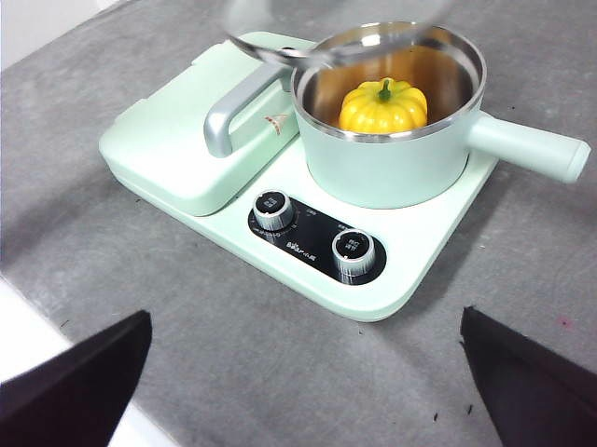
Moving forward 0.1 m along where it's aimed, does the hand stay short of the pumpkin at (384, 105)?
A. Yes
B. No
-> A
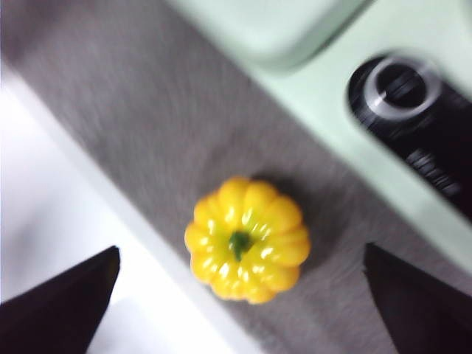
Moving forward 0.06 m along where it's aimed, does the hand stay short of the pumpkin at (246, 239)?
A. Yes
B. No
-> A
